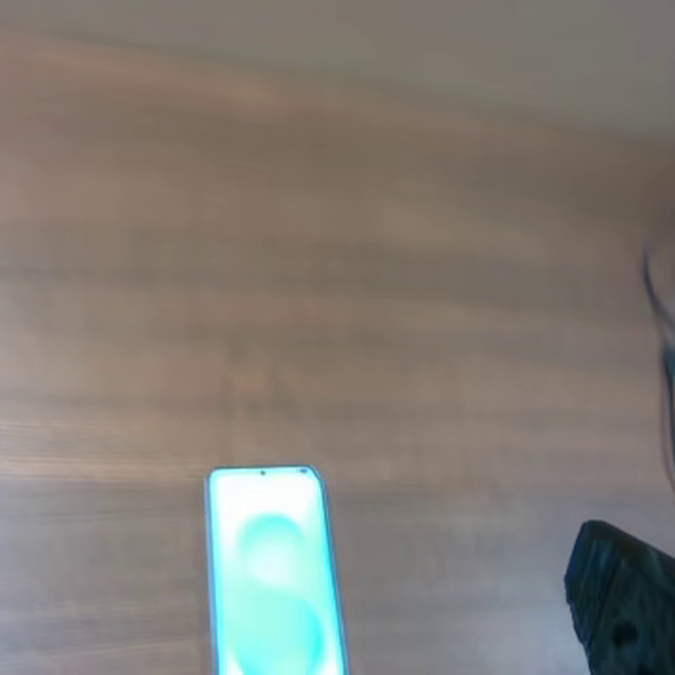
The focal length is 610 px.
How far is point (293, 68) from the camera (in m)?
0.56
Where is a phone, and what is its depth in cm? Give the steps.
Location: (272, 582)
Edges: (211, 573), (335, 568)
Size in pixels = sqrt((335 - 211)^2 + (573 - 568)^2) = 124 px
Physical size ≈ 7.3 cm
Distance = focal length * physical size / size in pixels = 610 * 7.3 / 124 = 35.9 cm
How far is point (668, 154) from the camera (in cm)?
66.6
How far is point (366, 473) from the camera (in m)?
0.40
